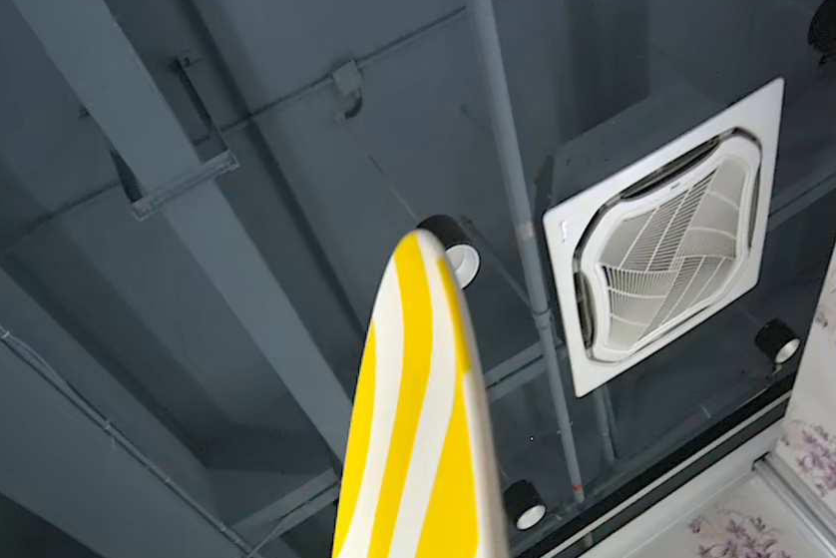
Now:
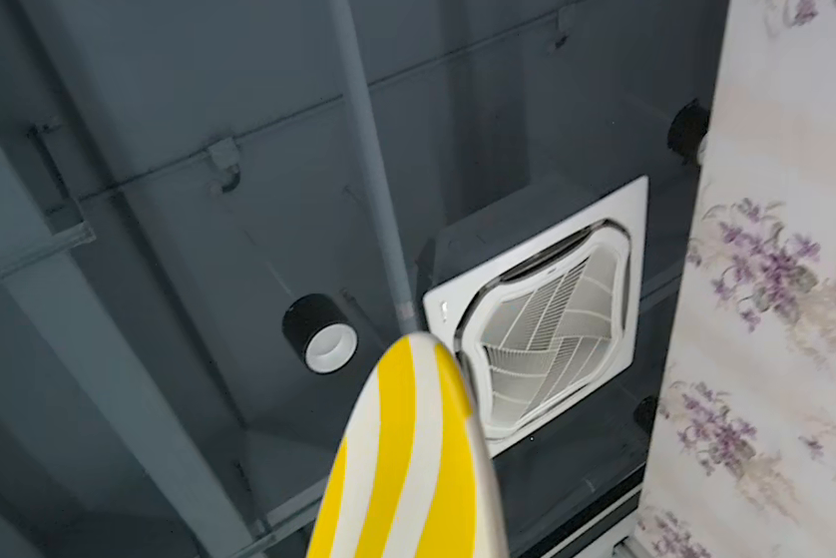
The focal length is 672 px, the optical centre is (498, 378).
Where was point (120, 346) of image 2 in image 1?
[261, 270]
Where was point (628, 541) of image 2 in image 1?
[770, 457]
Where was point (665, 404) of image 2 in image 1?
[824, 312]
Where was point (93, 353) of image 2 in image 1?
[238, 276]
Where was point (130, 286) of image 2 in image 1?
[265, 214]
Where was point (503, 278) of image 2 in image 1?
[623, 195]
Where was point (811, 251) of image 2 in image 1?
out of view
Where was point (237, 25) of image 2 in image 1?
out of view
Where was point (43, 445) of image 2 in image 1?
[196, 363]
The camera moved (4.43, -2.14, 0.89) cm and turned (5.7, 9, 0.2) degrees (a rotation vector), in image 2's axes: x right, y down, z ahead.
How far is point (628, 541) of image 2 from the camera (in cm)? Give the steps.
Same point in image 1: (770, 457)
Lens distortion: small, but non-square pixels can throw off triangulation
Depth by eye: about 99.5 cm
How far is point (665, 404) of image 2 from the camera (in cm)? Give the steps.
Same point in image 1: (824, 312)
Lens distortion: small
Without the rotation = (824, 312) rotated by (-5.7, -9, -0.2) degrees = (701, 380)
Parallax in x = 701 - 665 = 36 px
Pixels from centre = 701 - 498 = 203 px
Depth = (focal length * move right - pixels from centre * move ahead) / parallax = (672 * 4.43 - 203 * 0.89) / 36 = (2976.96 - 180.67) / 36 = 2796.29 / 36 = 77.7 cm
